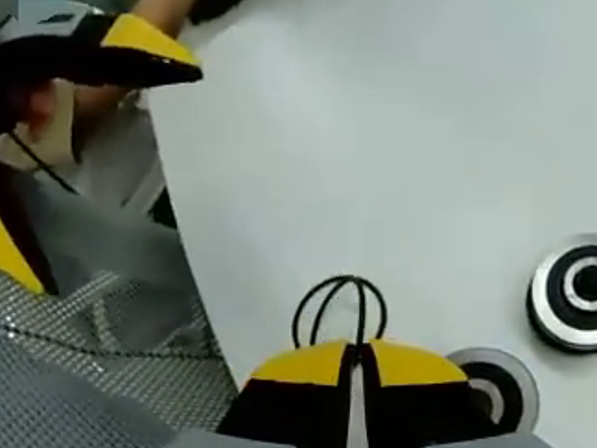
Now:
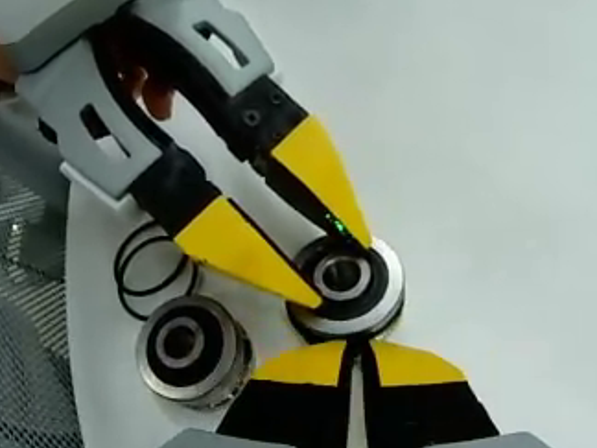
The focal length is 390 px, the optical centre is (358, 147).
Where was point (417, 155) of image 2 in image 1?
[574, 142]
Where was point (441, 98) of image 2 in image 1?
[565, 77]
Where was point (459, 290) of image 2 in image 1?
out of view
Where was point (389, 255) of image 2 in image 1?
out of view
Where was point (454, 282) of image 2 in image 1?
out of view
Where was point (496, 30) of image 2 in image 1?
out of view
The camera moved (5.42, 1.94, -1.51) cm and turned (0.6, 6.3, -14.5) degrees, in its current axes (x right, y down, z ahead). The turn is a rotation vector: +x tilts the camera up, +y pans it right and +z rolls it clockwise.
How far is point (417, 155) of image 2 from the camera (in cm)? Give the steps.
In image 1: (574, 142)
Lens distortion: too large to triangulate
Estimated depth ≈ 19.6 cm
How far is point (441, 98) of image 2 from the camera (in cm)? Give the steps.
In image 1: (565, 77)
Lens distortion: too large to triangulate
Estimated depth ≈ 23.0 cm
